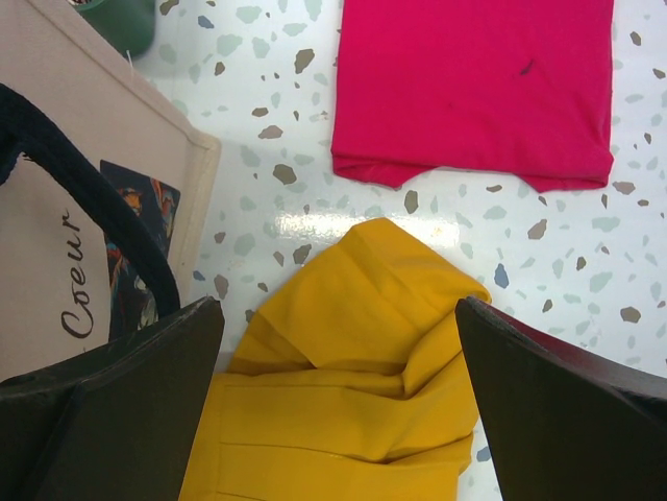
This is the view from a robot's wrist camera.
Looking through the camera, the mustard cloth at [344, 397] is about 303 mm away.
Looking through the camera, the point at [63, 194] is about 167 mm away.
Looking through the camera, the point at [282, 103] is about 357 mm away.
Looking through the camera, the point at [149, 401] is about 94 mm away.
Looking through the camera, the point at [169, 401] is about 104 mm away.
